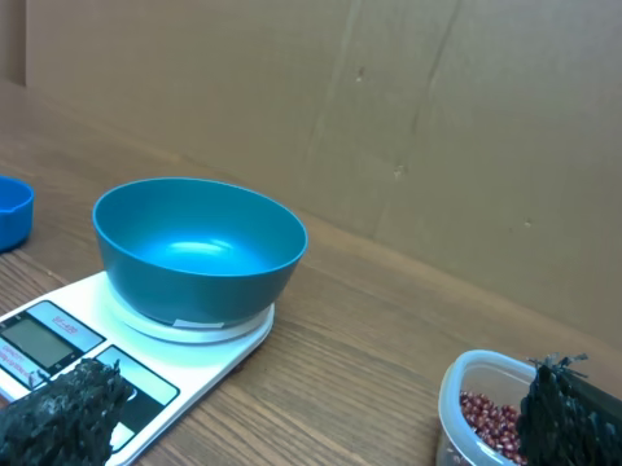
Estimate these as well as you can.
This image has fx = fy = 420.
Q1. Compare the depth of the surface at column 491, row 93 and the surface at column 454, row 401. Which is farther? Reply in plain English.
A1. Looks like the surface at column 491, row 93.

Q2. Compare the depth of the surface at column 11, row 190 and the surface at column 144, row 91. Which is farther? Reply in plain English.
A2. Looks like the surface at column 144, row 91.

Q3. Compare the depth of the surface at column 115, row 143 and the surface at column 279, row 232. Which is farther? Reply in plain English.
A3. Looks like the surface at column 115, row 143.

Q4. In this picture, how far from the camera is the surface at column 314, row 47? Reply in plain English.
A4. Looks like 0.616 m.

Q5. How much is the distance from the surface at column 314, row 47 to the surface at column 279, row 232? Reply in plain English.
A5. About 0.350 m, straight-line.

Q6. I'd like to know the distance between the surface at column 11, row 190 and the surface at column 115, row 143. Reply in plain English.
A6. approx 0.333 m

